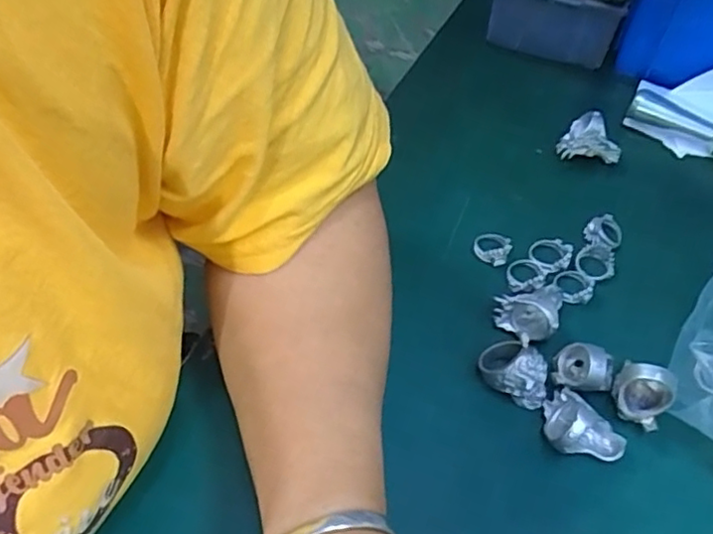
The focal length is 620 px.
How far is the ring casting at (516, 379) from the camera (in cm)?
30.8
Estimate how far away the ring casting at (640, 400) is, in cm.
29.9
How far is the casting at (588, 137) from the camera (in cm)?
40.0
